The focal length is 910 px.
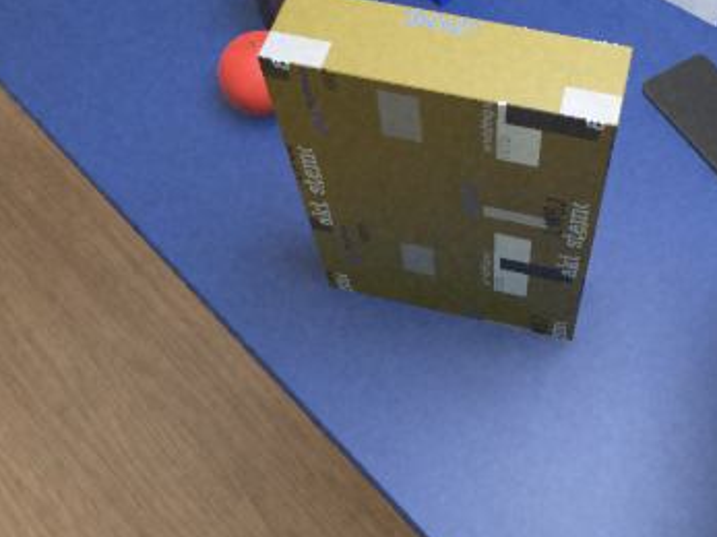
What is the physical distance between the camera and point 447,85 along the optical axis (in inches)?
17.91

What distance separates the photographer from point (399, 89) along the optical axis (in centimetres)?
46.3

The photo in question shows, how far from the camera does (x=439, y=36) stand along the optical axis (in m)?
0.471

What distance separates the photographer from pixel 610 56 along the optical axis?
0.452 meters

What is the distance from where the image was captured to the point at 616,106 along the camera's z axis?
0.437m

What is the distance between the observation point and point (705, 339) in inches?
26.17

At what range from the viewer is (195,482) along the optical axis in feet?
4.854
